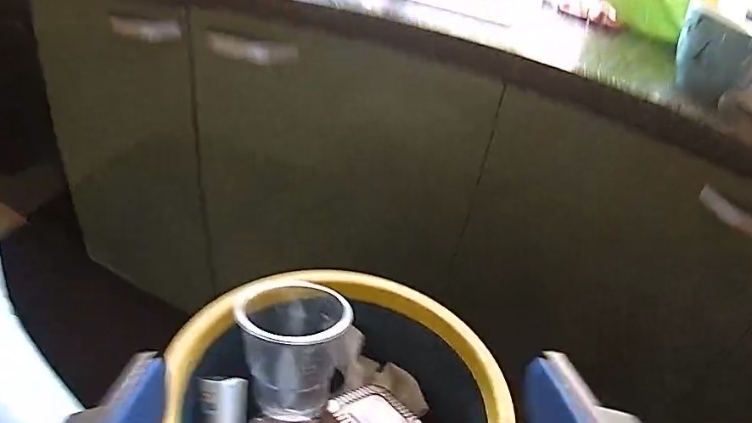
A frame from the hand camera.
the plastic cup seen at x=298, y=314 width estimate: 6.8 cm
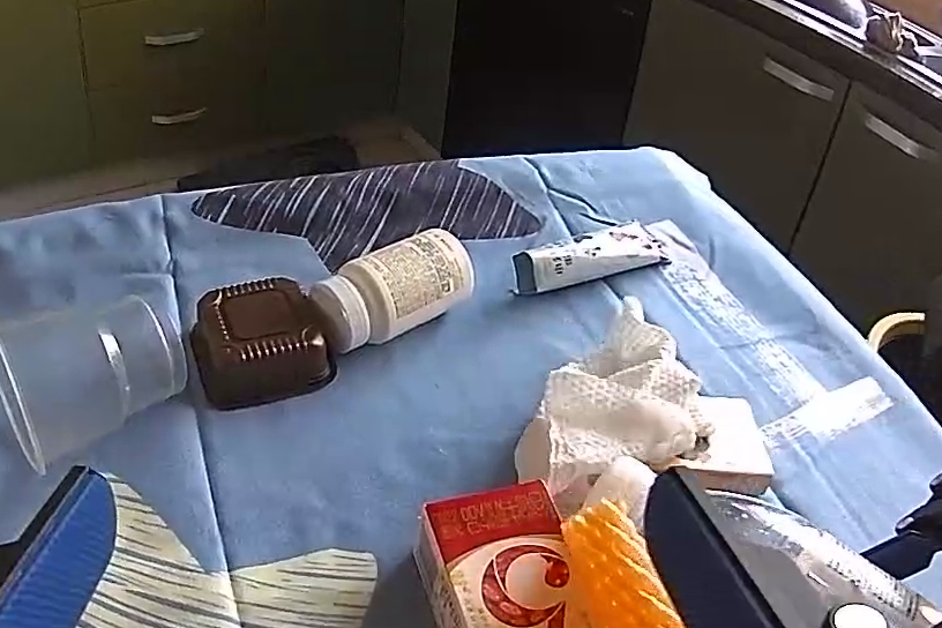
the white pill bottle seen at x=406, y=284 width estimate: 4.4 cm
